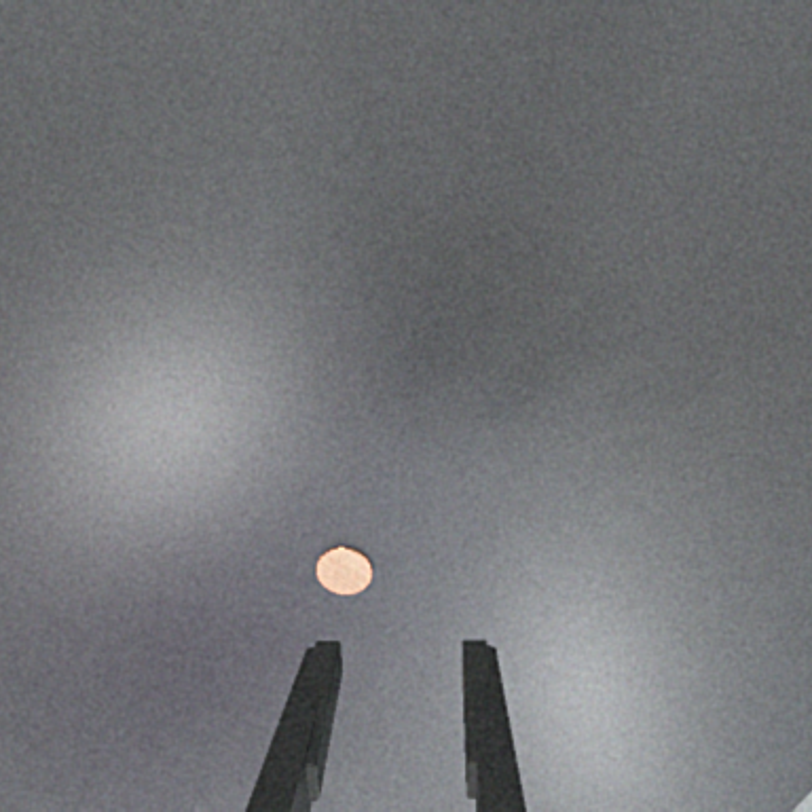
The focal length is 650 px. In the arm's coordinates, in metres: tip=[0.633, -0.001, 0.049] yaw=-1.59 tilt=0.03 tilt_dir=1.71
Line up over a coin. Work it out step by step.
Coin: pixel (343, 569)
Spot straight below the gripper: (419, 498)
Gap right in the picture ~ -0.027 m
Gap up in the picture ~ -0.029 m
Picture right, in the arm's axes = (cos(yaw), sin(yaw)) = (cos(-1.59), sin(-1.59)) = (-0.019, -1.000)
Picture up, in the arm's axes = (-sin(yaw), cos(yaw)) = (1.000, -0.019)
Move = gap right * picture right + gap up * picture up = -0.027 * (-0.019, -1.000) + (-0.029) * (1.000, -0.019) = (-0.028, 0.028) m
Target = tip + move = (0.633, -0.001) + (-0.028, 0.028) = (0.605, 0.027) m
Distance to move = sqrt((-0.028)**2 + 0.028**2) = 0.040 m
Lined up to begin with (within 0.02 m)? 0.040 >= 0.02, so no
